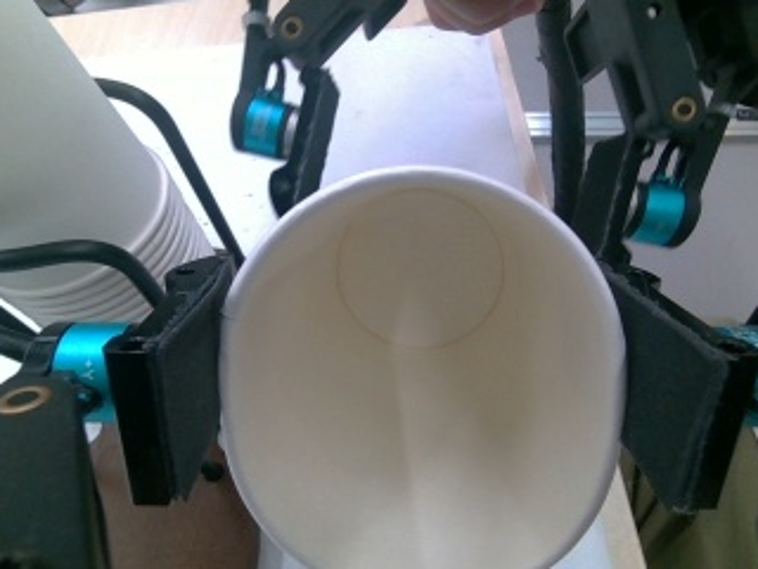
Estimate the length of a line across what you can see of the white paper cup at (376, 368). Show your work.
Actual size ≈ 6.9 cm
Opposite edges: (221, 368), (621, 368)
Size in pixels = 621 - 221 = 400 px
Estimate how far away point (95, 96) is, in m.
0.160
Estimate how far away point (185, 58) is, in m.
0.429
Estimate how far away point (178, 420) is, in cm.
7.7
